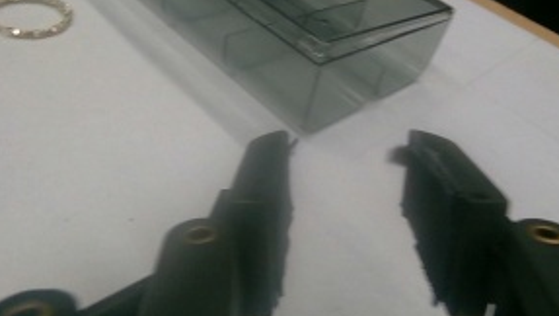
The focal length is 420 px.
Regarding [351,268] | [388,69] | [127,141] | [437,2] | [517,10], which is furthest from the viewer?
[517,10]

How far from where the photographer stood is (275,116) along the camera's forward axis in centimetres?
22.1

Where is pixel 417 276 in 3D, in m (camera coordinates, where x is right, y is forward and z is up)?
(0.055, 0.165, -0.047)

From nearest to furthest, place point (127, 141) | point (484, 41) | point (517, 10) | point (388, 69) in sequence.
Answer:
1. point (127, 141)
2. point (388, 69)
3. point (484, 41)
4. point (517, 10)

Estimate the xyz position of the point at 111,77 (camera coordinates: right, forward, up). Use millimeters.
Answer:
(-84, 220, 41)

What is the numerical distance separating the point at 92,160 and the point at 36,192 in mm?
23

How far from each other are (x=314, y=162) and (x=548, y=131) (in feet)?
0.553

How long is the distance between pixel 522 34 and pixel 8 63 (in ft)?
1.289

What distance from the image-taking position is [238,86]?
0.233m

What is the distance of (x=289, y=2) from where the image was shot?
31.5 centimetres

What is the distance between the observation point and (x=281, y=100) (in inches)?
8.39

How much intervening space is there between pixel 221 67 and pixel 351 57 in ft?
0.272

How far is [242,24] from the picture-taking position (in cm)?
20.7

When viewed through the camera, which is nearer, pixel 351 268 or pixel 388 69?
pixel 351 268

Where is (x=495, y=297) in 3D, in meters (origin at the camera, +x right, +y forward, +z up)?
(0.038, 0.072, -0.025)

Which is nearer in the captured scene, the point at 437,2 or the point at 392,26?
the point at 392,26

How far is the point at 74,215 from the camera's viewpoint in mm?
160

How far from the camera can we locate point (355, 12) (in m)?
0.287

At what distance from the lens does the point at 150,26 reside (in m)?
0.261

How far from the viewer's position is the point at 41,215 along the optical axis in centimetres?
15.8

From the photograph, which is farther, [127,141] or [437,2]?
[437,2]

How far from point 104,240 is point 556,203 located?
21.4cm
